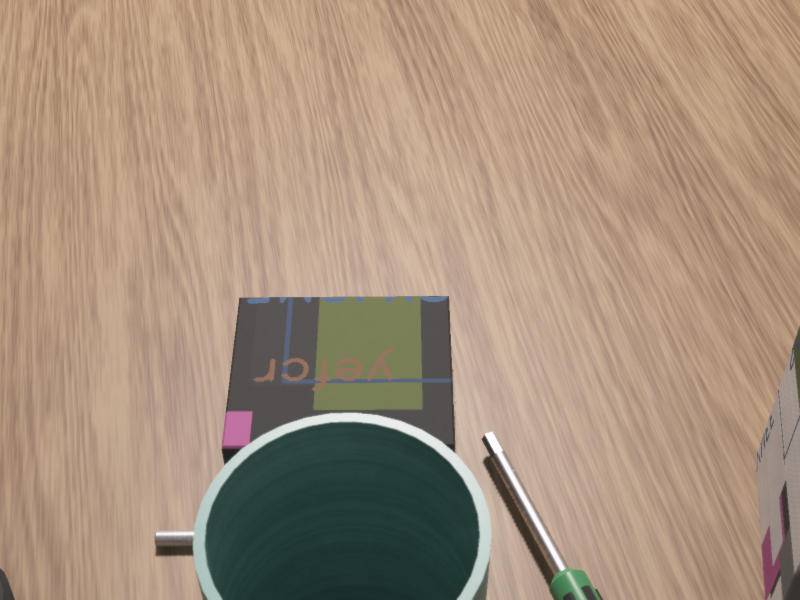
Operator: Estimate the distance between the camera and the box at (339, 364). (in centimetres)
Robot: 47.0 cm.
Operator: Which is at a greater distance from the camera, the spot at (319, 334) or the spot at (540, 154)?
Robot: The spot at (540, 154).
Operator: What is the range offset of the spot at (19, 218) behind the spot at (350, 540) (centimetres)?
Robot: 17.6 cm.
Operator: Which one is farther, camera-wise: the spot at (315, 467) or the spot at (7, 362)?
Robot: The spot at (7, 362).
